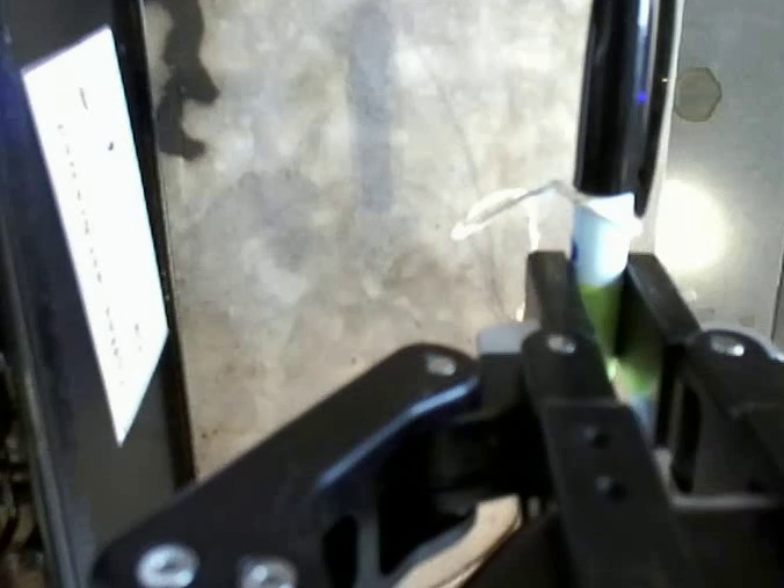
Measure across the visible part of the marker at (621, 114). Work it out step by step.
Physical span ≈ 1.5 cm
Endpoints: (580, 109), (661, 120)
Span in the image = sqrt((661 - 580)^2 + (120 - 109)^2) = 82 px
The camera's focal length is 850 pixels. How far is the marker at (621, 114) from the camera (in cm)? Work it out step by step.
Depth = focal length * physical span / span in the image = 850 * 1.5 / 82 = 15.5 cm
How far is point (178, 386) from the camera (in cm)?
29.9
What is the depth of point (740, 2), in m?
0.269
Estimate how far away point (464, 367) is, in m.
0.121
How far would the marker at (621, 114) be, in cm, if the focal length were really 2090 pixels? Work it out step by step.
Depth = focal length * physical span / span in the image = 2090 * 1.5 / 82 = 38.2 cm
